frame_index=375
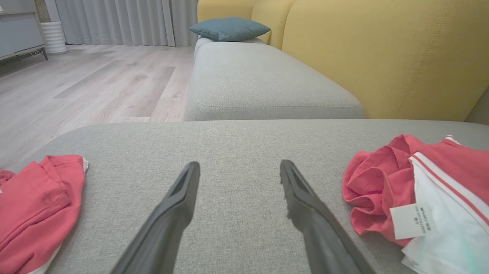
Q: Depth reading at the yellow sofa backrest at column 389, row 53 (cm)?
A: 62.4 centimetres
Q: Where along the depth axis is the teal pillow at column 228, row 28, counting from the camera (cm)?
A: 153.6 centimetres
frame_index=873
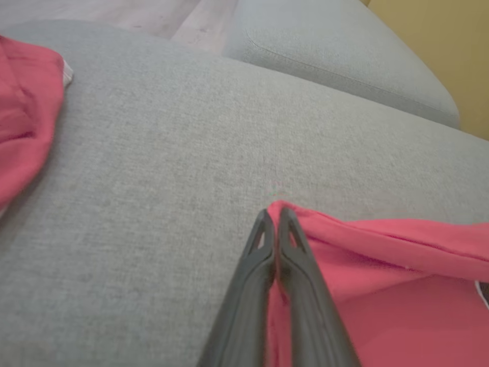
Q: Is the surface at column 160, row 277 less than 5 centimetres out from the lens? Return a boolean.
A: false
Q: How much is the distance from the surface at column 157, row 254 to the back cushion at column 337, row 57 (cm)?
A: 51.0 centimetres
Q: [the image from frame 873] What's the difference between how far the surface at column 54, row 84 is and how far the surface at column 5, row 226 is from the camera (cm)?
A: 5.3 centimetres
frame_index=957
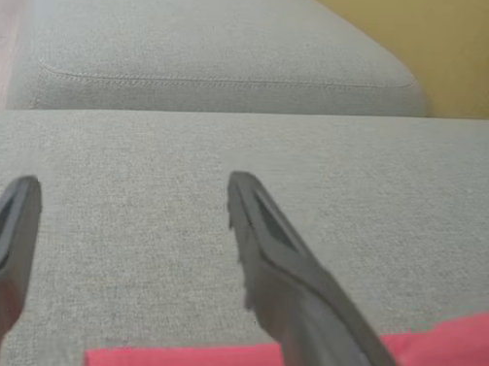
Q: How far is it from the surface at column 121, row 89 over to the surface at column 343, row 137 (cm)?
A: 26.6 centimetres
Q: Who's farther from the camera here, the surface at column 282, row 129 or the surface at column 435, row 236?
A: the surface at column 282, row 129
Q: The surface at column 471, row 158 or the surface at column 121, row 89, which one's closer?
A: the surface at column 471, row 158
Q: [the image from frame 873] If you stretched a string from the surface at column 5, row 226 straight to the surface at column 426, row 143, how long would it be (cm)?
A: 34.6 centimetres
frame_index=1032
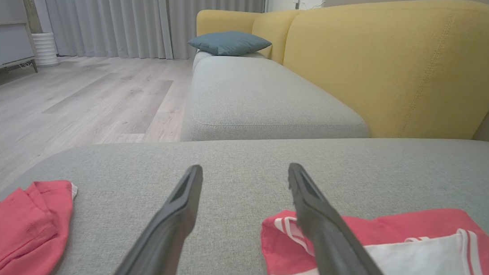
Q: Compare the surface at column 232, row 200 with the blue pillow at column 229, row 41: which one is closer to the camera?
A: the surface at column 232, row 200
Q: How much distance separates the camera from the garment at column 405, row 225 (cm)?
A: 21.2 centimetres
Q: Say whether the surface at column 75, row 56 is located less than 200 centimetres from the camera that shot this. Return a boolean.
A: false
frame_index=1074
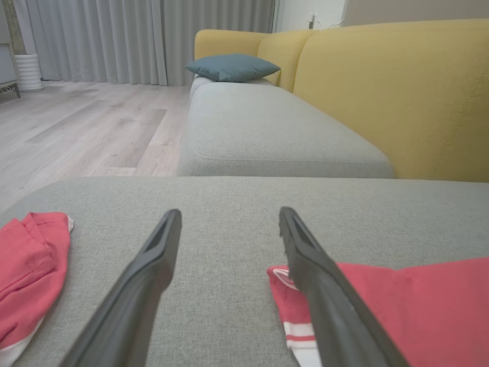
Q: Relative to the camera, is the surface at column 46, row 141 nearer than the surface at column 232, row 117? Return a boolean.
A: false
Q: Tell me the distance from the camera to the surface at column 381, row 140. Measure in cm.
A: 77.8 centimetres
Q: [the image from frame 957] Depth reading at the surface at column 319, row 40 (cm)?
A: 69.5 centimetres
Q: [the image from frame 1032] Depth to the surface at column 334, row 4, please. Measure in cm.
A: 153.9 centimetres
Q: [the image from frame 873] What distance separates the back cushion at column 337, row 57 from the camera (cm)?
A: 48.0 centimetres
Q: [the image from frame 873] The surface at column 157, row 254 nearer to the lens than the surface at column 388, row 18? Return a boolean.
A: true
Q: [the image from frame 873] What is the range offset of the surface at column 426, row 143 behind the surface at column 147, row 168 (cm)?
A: 10.2 centimetres
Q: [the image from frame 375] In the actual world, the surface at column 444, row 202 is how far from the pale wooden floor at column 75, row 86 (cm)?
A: 207.3 centimetres
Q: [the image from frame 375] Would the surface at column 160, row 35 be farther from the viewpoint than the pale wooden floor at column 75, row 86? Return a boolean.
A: true
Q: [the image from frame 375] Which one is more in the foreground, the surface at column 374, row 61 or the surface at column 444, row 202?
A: the surface at column 444, row 202
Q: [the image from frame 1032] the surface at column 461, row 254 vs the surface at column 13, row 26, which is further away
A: the surface at column 13, row 26
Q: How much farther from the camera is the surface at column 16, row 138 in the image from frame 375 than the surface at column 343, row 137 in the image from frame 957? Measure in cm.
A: 49.2 centimetres
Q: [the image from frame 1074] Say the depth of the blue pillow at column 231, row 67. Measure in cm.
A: 158.1 centimetres
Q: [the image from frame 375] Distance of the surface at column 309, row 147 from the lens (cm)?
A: 32.4 centimetres
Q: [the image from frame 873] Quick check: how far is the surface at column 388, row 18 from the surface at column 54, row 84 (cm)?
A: 128.5 centimetres
